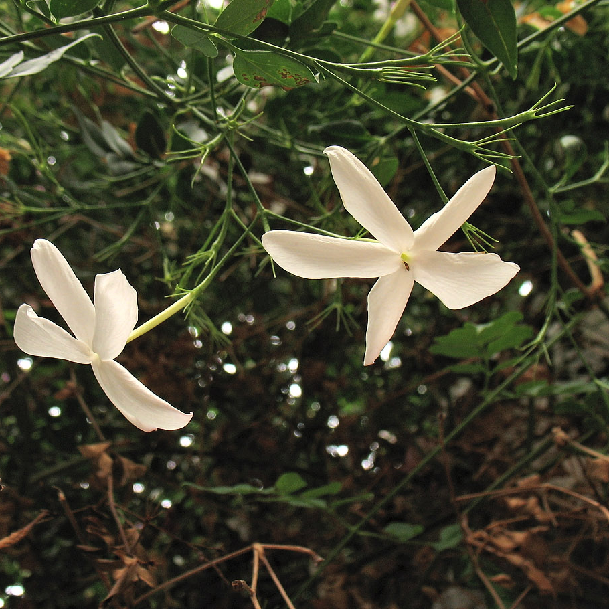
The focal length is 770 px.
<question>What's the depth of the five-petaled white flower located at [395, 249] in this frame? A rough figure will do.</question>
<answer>0.13 meters</answer>
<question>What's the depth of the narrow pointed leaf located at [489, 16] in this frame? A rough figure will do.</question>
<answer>0.13 meters</answer>
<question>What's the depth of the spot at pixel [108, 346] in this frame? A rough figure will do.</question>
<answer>0.13 meters</answer>
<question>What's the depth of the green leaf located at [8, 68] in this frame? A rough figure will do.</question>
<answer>0.13 meters</answer>
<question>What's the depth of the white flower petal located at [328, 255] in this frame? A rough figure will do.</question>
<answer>0.12 meters</answer>
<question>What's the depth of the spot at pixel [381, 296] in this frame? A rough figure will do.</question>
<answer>0.12 meters</answer>
